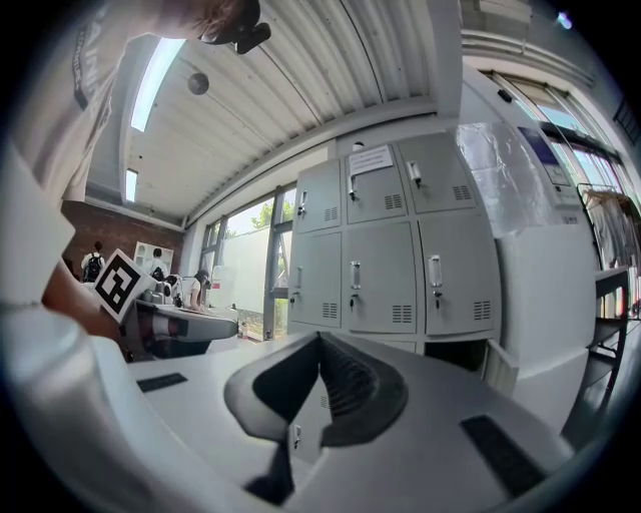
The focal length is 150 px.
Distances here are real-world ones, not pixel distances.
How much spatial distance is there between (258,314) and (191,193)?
2878 millimetres

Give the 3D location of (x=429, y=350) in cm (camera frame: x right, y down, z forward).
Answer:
(37.5, 33.0, 41.5)

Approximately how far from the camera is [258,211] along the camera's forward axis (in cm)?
231.4

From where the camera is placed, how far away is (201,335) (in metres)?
0.144

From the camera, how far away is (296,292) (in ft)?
2.375

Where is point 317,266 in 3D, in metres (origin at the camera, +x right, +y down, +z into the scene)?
(-0.019, 0.045, 0.697)

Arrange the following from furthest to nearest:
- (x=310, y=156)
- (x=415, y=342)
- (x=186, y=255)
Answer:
(x=186, y=255)
(x=310, y=156)
(x=415, y=342)

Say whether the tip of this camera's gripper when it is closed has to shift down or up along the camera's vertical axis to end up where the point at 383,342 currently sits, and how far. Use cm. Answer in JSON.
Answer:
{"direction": "down", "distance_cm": 26.7}

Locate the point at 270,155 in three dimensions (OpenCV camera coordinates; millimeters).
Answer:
(-701, -1375, 1790)

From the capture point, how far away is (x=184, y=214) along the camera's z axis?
3192 mm

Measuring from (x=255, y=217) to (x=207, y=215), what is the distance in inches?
60.79

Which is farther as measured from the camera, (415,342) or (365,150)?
(365,150)

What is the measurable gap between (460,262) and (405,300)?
0.242 m

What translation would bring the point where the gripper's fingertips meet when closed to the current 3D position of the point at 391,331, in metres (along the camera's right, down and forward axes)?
(0.258, 0.221, 0.385)

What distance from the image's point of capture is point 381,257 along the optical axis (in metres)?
0.567

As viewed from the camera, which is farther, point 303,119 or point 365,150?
point 303,119

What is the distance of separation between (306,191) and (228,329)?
2.670 feet

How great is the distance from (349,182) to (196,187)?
3.214 m

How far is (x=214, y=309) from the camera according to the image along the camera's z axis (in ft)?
4.349

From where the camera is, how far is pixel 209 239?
311.7cm

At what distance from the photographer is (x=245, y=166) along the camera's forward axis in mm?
2071

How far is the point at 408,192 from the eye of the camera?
0.562m

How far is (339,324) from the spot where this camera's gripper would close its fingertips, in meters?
0.544

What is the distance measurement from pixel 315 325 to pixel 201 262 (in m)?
3.670

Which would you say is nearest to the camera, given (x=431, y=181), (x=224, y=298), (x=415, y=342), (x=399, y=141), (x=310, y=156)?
(x=415, y=342)

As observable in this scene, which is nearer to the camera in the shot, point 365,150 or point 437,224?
point 437,224

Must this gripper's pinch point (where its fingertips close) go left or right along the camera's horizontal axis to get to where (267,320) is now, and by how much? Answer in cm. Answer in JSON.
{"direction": "left", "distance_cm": 63.7}
